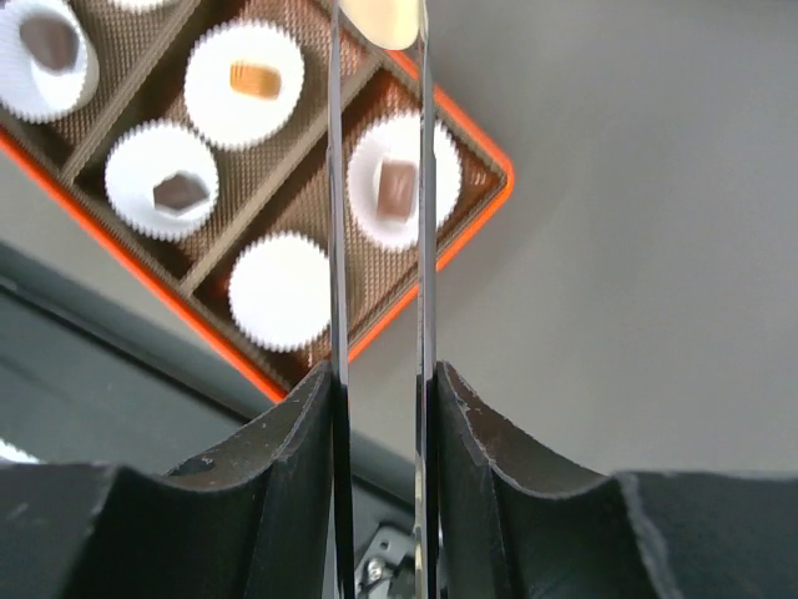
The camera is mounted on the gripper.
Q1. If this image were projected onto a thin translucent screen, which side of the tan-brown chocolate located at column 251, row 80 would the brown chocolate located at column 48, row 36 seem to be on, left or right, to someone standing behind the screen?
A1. Right.

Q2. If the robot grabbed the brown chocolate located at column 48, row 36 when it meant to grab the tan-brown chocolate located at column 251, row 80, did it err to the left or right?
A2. Left.

